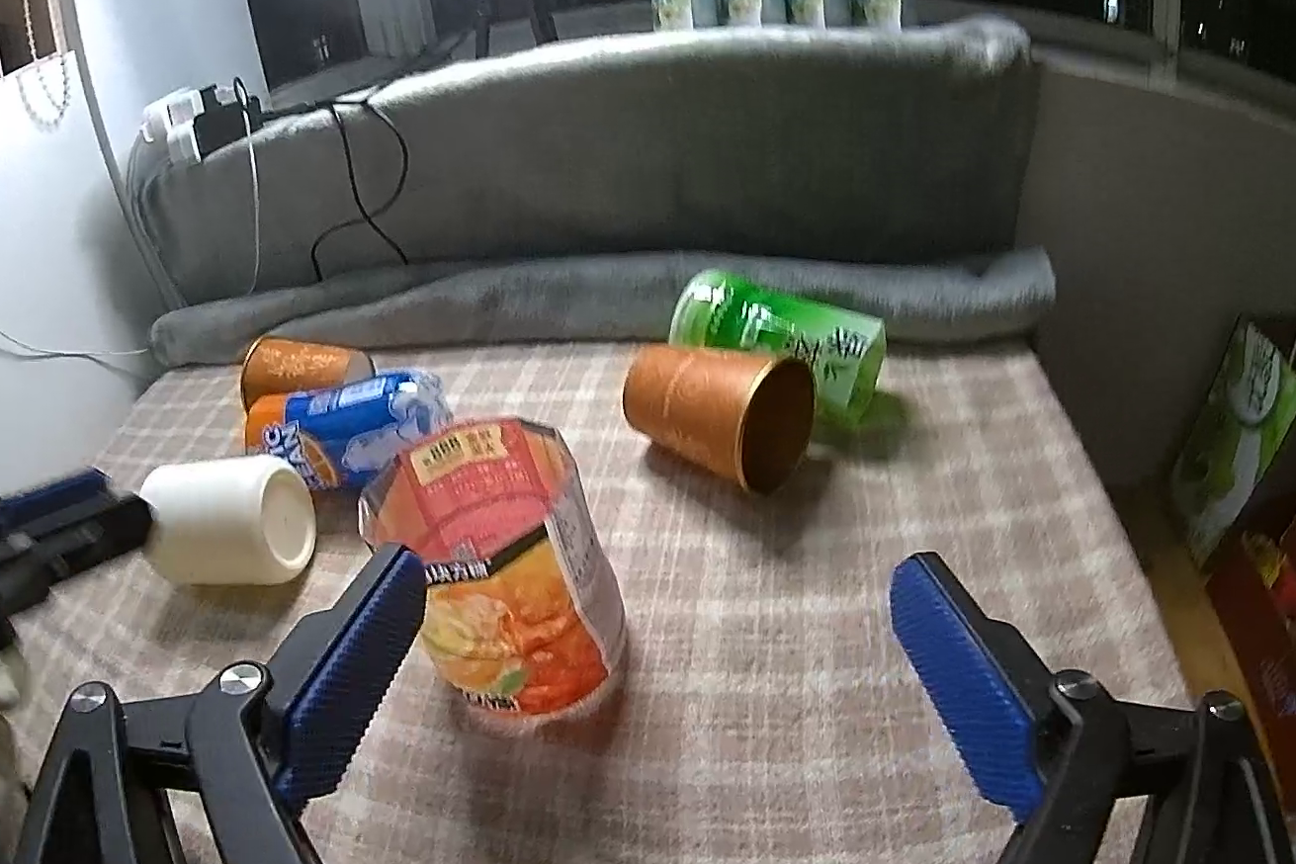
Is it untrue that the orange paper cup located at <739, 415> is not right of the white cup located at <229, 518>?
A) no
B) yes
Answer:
B) yes
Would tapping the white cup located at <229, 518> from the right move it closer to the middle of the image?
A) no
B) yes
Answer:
A) no
